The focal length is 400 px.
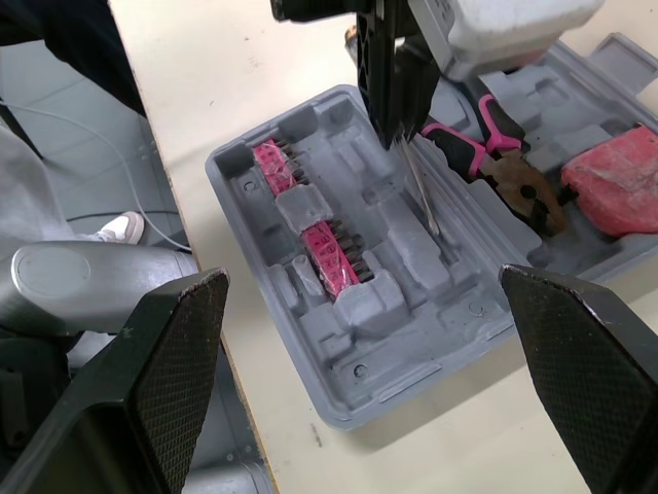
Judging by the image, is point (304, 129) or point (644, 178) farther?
point (304, 129)

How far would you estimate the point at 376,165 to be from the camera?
258 mm

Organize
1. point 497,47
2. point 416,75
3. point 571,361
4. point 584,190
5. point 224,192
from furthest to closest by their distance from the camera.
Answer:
point 224,192
point 584,190
point 416,75
point 497,47
point 571,361

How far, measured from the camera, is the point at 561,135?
0.240m

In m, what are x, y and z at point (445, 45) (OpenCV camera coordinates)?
(0.032, -0.057, 0.113)

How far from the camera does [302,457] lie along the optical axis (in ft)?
0.670

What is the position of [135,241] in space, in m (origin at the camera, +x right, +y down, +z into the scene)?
(-0.543, -0.021, 1.115)

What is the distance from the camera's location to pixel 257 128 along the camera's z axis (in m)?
0.277

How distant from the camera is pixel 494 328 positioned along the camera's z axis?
7.68 inches

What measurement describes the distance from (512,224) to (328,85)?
176mm

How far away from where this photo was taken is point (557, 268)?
8.27 inches

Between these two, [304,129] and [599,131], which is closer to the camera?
[599,131]

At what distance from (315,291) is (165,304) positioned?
0.157m

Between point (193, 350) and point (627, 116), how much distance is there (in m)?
0.276

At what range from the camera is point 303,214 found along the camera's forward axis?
0.246 metres

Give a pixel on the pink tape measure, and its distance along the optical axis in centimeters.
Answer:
(616, 169), 21.6 centimeters

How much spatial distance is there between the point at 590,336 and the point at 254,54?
347mm

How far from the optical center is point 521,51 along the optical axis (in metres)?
0.109
